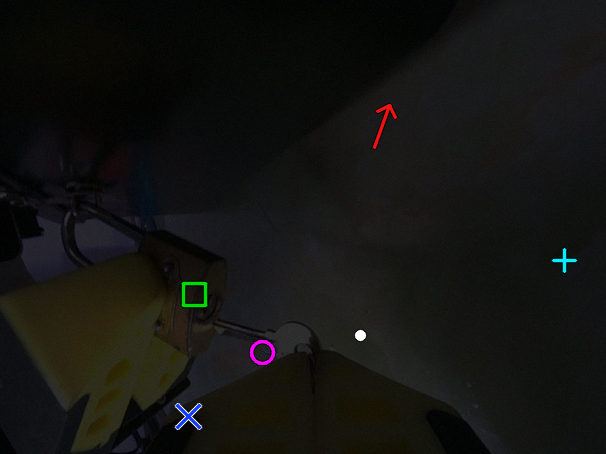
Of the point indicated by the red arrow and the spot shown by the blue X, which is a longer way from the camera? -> The point indicated by the red arrow.
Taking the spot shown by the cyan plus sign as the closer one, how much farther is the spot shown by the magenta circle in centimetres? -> ~11.8 centimetres.
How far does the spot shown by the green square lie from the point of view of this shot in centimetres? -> ~9.9 centimetres.
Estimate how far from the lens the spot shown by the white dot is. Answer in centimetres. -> ~12.1 centimetres.
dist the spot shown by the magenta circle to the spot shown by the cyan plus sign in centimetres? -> ~14.9 centimetres.
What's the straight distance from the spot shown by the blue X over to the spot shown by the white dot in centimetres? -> ~6.9 centimetres.
